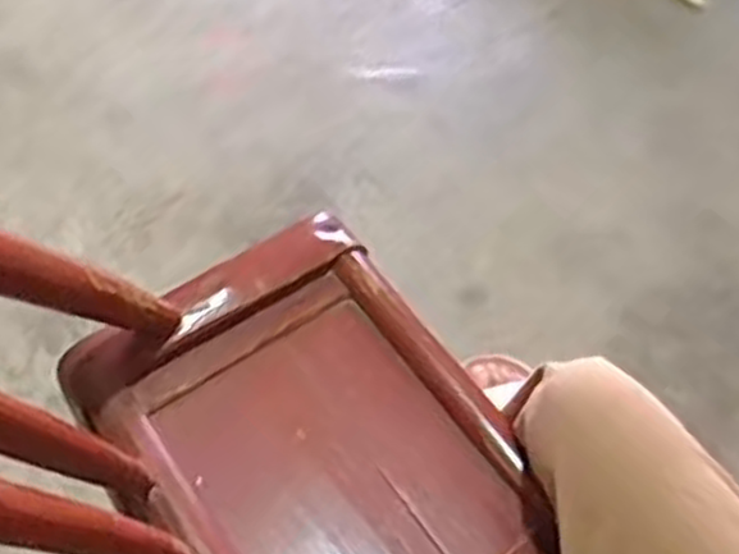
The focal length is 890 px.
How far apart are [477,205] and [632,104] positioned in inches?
15.37

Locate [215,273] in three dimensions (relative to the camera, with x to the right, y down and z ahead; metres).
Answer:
(-0.122, -0.004, 0.711)

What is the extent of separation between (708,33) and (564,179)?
0.567m

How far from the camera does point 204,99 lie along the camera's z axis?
126.6cm

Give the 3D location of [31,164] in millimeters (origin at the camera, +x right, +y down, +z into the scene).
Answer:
(-454, -153, 1192)

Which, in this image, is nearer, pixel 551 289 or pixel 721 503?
pixel 721 503

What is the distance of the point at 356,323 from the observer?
722 mm

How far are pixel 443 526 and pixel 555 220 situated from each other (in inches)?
24.13

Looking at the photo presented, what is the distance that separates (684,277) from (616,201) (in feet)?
0.416

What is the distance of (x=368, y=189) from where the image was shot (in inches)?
45.93

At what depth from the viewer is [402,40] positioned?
4.822ft

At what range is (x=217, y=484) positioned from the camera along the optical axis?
0.646m

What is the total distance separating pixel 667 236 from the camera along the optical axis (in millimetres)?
1119

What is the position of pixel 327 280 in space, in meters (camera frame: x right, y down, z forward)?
(-0.035, 0.002, 0.738)

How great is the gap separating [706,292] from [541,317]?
20.2cm

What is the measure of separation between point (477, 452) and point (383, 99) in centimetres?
67.5

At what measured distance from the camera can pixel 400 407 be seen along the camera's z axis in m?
0.686

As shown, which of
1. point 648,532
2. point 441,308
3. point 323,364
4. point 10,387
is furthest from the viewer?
point 441,308

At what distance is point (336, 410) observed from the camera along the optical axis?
692 millimetres

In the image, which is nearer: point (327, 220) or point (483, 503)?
point (483, 503)

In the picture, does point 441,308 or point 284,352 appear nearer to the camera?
point 284,352

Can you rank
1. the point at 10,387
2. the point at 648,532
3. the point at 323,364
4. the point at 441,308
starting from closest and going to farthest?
the point at 648,532 → the point at 323,364 → the point at 10,387 → the point at 441,308

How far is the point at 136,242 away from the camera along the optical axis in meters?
1.132
